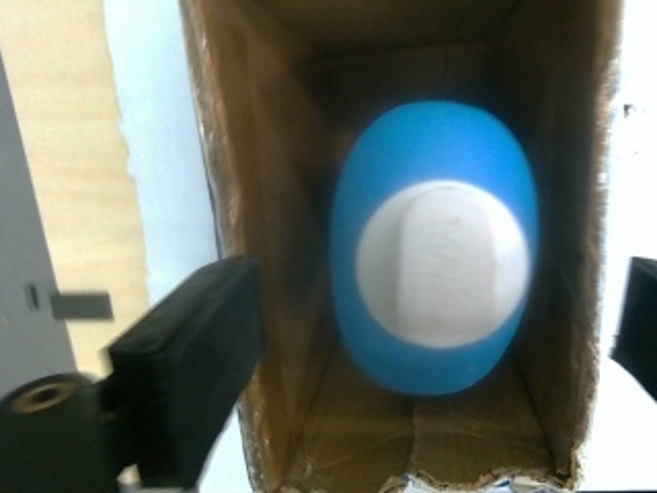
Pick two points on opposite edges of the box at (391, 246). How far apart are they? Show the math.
Physical span ≈ 9.4 cm
Endpoints: (226, 246), (598, 246)
Span in pixels = 598 - 226 = 372 px
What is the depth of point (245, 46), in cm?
12.9
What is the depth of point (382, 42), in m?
0.226
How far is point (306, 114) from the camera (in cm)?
19.8
